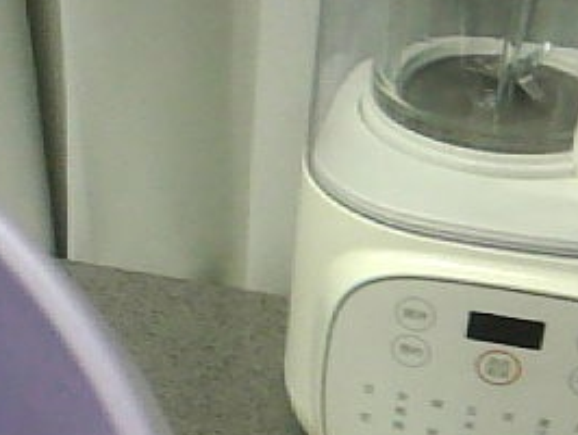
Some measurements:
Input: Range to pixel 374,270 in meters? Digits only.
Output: 0.448
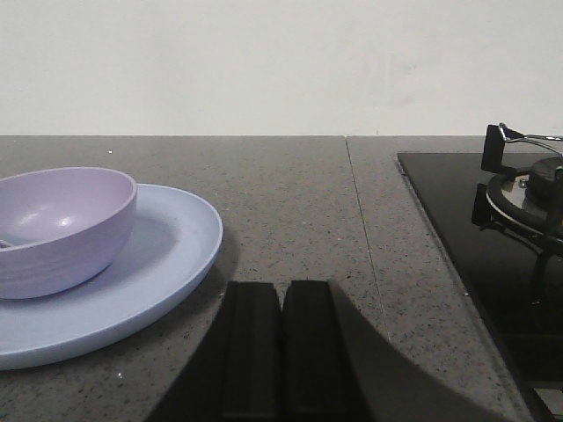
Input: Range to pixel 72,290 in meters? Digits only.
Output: 0.300
